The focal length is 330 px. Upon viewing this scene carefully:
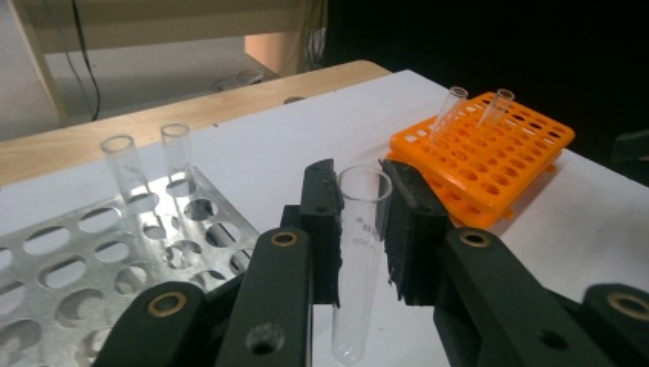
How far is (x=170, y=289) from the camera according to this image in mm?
61

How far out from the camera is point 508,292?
0.182 ft

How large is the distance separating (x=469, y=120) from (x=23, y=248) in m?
0.411

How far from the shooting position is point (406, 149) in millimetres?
330

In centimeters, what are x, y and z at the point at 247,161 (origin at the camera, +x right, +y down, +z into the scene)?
(-8.1, -2.4, 35.1)

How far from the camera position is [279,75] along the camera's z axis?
2036 millimetres

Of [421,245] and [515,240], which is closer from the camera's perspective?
[421,245]

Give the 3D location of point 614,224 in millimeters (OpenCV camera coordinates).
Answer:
(323, 45, 367)

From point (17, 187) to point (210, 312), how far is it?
320 mm

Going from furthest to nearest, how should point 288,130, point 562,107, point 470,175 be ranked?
point 562,107 > point 288,130 > point 470,175

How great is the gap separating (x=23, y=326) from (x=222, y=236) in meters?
0.088

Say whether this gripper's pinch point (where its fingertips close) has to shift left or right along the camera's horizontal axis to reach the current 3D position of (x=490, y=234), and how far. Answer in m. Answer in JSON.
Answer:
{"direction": "right", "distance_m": 0.027}

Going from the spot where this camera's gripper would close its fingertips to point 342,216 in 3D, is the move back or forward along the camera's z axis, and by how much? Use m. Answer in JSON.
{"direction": "back", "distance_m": 0.027}

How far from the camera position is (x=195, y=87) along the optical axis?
1784mm

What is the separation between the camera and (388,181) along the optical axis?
9.0 centimetres

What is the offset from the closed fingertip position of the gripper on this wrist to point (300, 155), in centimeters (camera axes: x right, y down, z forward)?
(-3.6, -3.9, 26.0)

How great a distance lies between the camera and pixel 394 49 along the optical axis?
1.359m

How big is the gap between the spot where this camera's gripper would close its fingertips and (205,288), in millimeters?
90

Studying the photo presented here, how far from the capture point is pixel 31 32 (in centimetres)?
111.9

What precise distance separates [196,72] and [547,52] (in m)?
1.710

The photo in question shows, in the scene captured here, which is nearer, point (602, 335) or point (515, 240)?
point (602, 335)

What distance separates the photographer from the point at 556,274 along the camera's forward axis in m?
0.300

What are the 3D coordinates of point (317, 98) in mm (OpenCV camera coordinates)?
(-10, -122, 479)

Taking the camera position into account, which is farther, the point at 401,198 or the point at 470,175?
the point at 470,175

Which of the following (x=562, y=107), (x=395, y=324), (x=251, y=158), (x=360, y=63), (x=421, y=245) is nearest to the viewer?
(x=421, y=245)

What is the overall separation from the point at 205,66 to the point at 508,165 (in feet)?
6.634

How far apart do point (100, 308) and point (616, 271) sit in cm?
41.2
